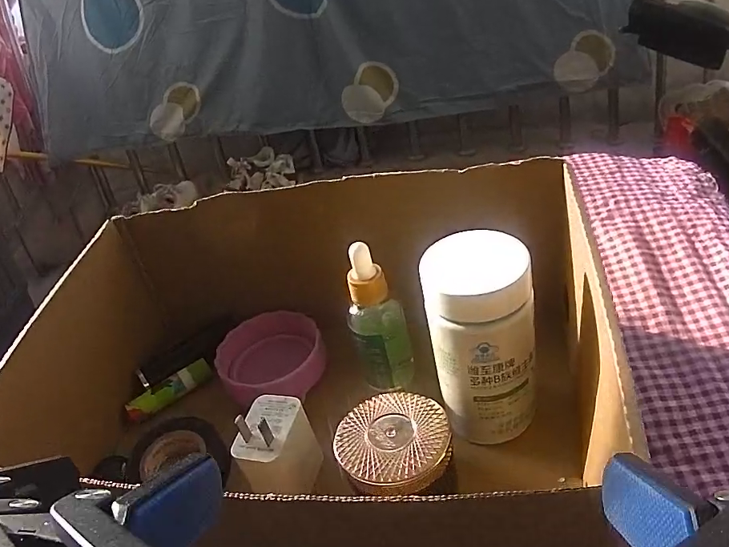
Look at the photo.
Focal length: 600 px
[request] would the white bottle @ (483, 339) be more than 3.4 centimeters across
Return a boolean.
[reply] True
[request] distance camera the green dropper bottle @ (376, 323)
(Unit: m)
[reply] Approx. 0.322 meters.
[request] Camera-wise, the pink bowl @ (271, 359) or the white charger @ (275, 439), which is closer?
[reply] The white charger.
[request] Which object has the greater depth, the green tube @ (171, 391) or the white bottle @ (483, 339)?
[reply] The green tube.
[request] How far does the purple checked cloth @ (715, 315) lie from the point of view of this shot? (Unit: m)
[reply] Approx. 0.354 meters.
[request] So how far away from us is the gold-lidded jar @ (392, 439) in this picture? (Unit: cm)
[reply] Approx. 27.1 centimeters.
